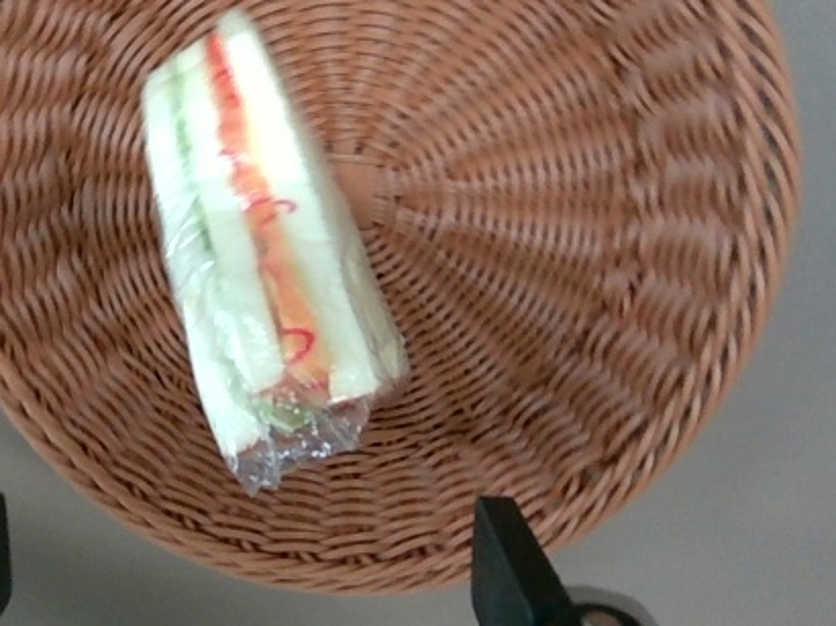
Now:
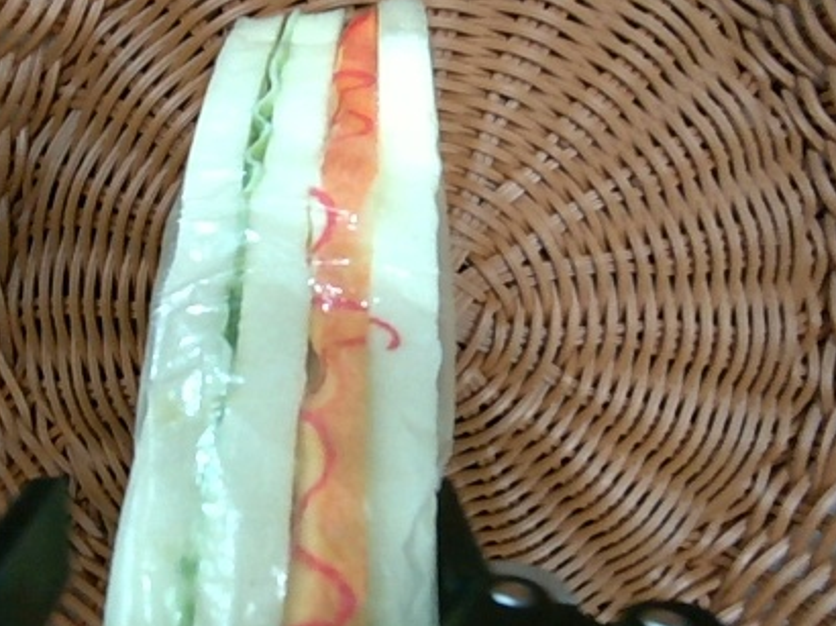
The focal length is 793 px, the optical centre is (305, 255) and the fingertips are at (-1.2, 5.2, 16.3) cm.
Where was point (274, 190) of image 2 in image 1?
[201, 163]
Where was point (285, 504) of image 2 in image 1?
[266, 313]
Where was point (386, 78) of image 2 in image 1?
[236, 66]
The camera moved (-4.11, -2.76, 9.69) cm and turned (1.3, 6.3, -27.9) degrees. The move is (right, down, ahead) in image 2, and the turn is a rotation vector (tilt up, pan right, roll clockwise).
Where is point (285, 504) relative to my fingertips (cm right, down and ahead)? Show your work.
Same point in image 1: (266, 313)
Lens distortion: small
With the camera's turn undone = (266, 313) rotated by (-1.3, -6.3, 27.9) degrees = (154, 285)
Parallax in y = 285 - 504 = -219 px
Pixels from centre = 285 - 255 = 30 px
Depth = (focal length × move down - pixels from centre × move ahead) / parallax = (793 × (-2.76) - 30 × 9.69) / (-219) = (-2188.68 - 290.7) / (-219) = -2479.38 / (-219) = 11.3 cm
Right of the camera = (x - centre x) × depth / focal length = (285 - 305) × 11.3 / 793 = -0.3 cm
Down from the camera = (y - centre y) × depth / focal length = (504 - 255) × 11.3 / 793 = 3.5 cm
Offset = (right, down, depth) - fingertips = (-0.3, 3.5, 11.3) - (-1.2, 5.2, 16.3) = (0.9, -1.7, -5.0) cm
Is that point where the fingertips would close? no
